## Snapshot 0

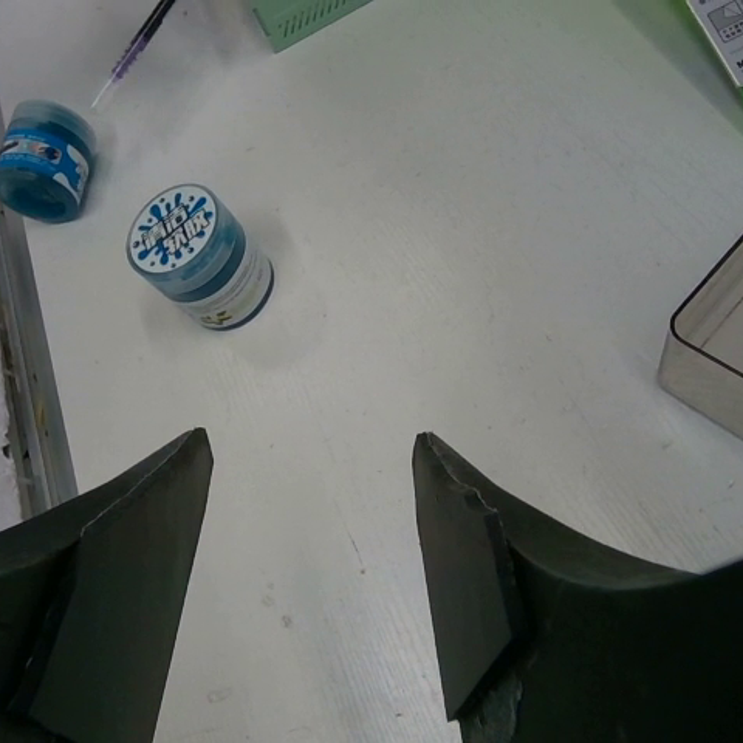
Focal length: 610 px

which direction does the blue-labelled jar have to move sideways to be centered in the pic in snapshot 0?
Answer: right
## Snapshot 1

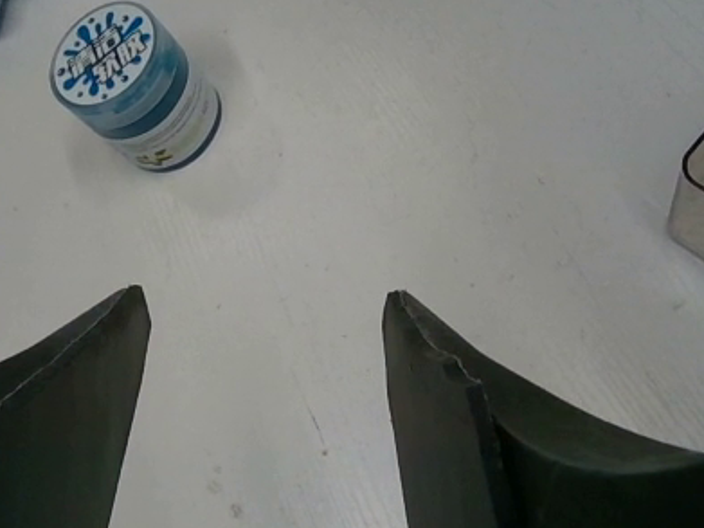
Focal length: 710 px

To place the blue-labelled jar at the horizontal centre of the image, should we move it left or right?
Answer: right
